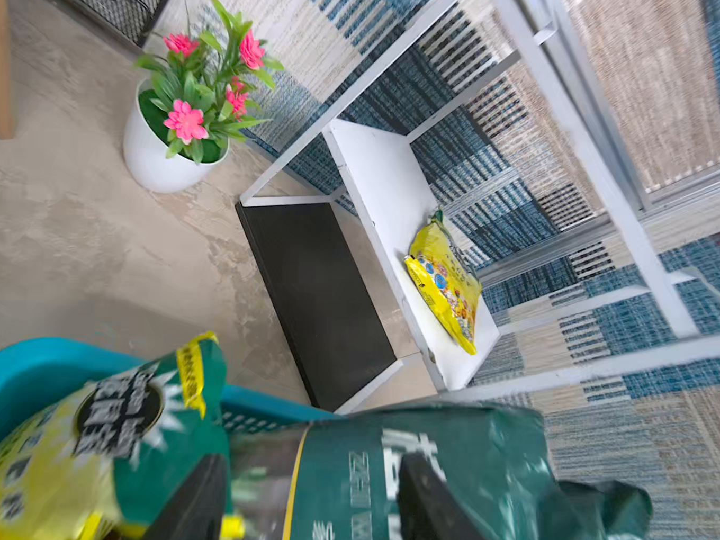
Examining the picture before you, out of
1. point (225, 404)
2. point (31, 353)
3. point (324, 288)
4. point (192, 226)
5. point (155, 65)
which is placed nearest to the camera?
point (31, 353)

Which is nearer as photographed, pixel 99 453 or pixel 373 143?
pixel 99 453

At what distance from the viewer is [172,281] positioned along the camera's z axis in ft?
1.156

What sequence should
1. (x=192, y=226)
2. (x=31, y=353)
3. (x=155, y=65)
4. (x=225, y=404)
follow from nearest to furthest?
1. (x=31, y=353)
2. (x=225, y=404)
3. (x=155, y=65)
4. (x=192, y=226)

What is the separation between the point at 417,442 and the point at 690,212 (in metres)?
0.756

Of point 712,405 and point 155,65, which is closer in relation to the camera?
point 155,65

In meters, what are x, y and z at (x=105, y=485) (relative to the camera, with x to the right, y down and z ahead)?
(-0.100, 0.079, 0.128)

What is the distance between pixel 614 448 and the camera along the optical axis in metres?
0.643

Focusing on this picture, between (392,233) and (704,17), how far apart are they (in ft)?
1.446

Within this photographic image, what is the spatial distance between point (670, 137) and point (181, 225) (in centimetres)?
69.9

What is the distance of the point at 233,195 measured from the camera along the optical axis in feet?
1.534

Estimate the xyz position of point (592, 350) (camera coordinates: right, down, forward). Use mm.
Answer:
(434, 142, 735)

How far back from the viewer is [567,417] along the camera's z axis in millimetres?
704

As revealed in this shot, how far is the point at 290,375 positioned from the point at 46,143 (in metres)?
0.338

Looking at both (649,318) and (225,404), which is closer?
(225,404)

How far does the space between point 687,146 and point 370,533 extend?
701 mm

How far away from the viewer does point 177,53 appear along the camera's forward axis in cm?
29.4

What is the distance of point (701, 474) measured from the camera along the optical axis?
571mm

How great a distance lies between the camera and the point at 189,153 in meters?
0.311

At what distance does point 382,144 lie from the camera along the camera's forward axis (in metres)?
0.450

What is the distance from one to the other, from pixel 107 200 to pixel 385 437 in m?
0.333

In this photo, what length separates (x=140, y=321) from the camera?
31.2cm

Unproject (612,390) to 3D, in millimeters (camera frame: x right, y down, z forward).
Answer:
(432, 196, 678)
